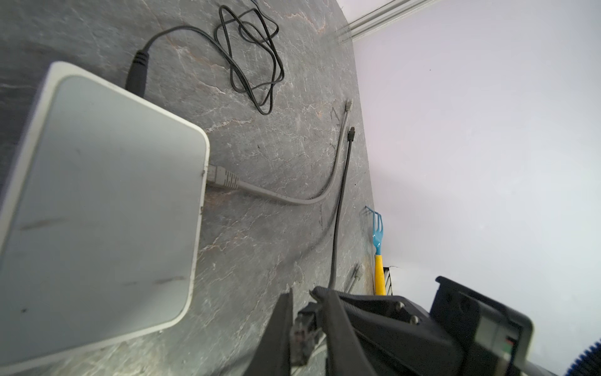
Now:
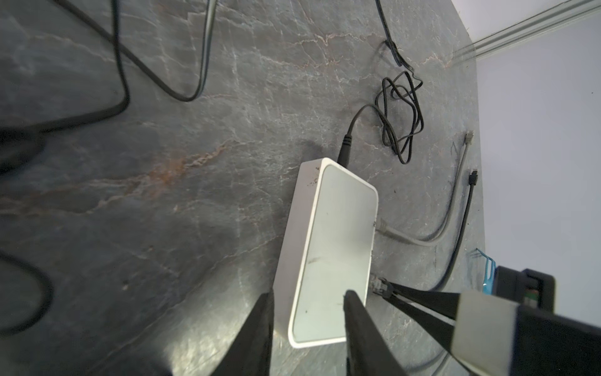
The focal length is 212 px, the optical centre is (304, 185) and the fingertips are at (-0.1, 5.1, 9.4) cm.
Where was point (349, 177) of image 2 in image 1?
[132, 102]
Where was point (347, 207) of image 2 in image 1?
[133, 145]
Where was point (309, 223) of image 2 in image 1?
[22, 163]
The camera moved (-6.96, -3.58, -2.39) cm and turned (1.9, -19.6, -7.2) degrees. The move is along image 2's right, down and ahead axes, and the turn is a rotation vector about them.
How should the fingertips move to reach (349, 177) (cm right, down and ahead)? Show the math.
In image 1: (132, 102)
Lens distortion: small
Without the rotation = (132, 102) rotated by (-1.9, 19.6, 7.2) degrees = (239, 110)
Parallax in x = 239 − 349 = -110 px
Pixels from centre = 239 − 304 = -65 px
Depth = (focal length × move right − pixels from centre × move ahead) / parallax = (212 × (-6.96) − (-65) × (-2.39)) / (-110) = (-1475.52 − 155.35) / (-110) = -1630.87 / (-110) = 14.8 cm
Right of the camera = (x − centre x) × depth / focal length = (349 − 304) × 14.8 / 212 = 3.1 cm
Down from the camera = (y − centre y) × depth / focal length = (177 − 185) × 14.8 / 212 = -0.6 cm
Offset = (right, down, depth) − fingertips = (3.1, -0.6, 14.8) − (-0.1, 5.1, 9.4) = (3.2, -5.7, 5.4) cm
If I closed now, would that point be between the fingertips? no
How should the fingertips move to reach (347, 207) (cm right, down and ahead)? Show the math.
In image 1: (133, 145)
Lens distortion: small
Without the rotation = (133, 145) rotated by (-1.9, 19.6, 7.2) degrees = (235, 145)
Parallax in x = 235 − 347 = -112 px
Pixels from centre = 235 − 304 = -69 px
Depth = (focal length × move right − pixels from centre × move ahead) / parallax = (212 × (-6.96) − (-69) × (-2.39)) / (-112) = (-1475.52 − 164.91) / (-112) = -1640.43 / (-112) = 14.6 cm
Right of the camera = (x − centre x) × depth / focal length = (347 − 304) × 14.6 / 212 = 3.0 cm
Down from the camera = (y − centre y) × depth / focal length = (207 − 185) × 14.6 / 212 = 1.5 cm
Offset = (right, down, depth) − fingertips = (3.0, 1.5, 14.6) − (-0.1, 5.1, 9.4) = (3.1, -3.6, 5.2) cm
If I closed now, would that point be between the fingertips? no
